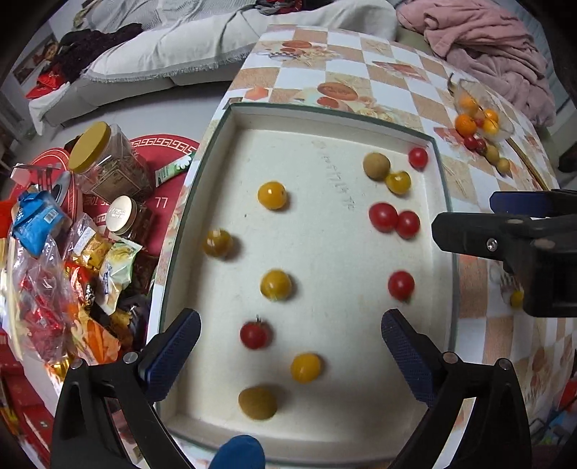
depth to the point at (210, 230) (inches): 6.9
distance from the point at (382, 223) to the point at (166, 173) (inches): 17.4
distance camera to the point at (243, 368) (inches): 5.8
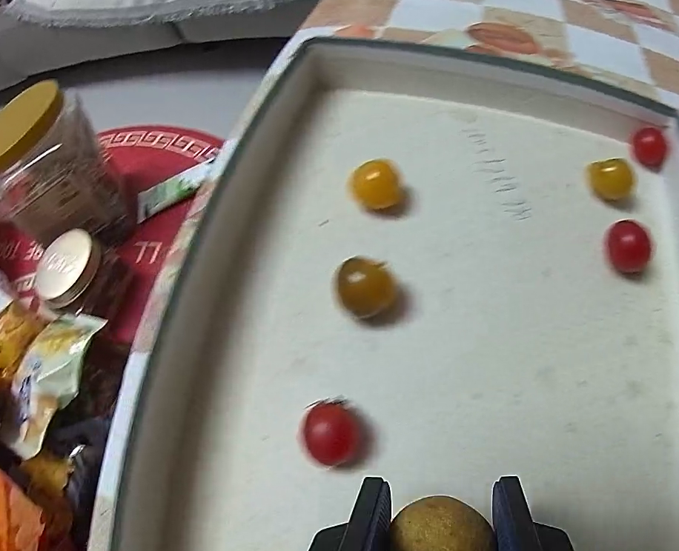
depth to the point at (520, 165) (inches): 8.4
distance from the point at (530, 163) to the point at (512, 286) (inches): 3.0
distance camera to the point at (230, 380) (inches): 6.7
